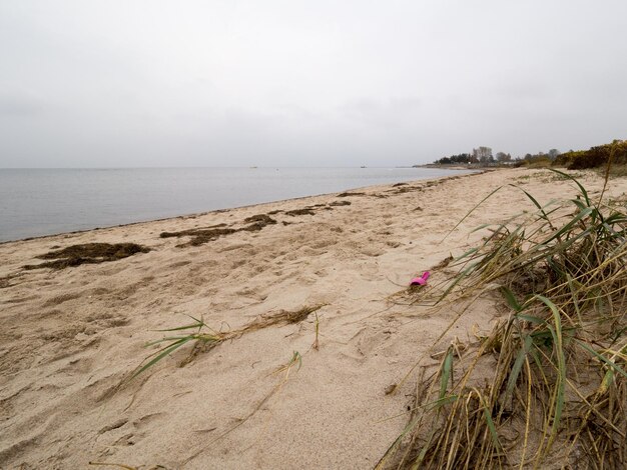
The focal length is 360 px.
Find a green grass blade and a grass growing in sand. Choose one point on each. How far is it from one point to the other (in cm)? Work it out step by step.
Green grass blade: pixel (162, 355), depth ≈ 185.7 cm
Grass growing in sand: pixel (214, 336), depth ≈ 223.6 cm
Difference across the image ≈ 16.5 cm
Depth difference = 223.6 - 185.7 = 37.9 cm
Total distance = sqrt(difference across the image^2 + depth difference^2) = sqrt(16.5^2 + 37.9^2) = 41.3 cm
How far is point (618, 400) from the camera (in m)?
1.235
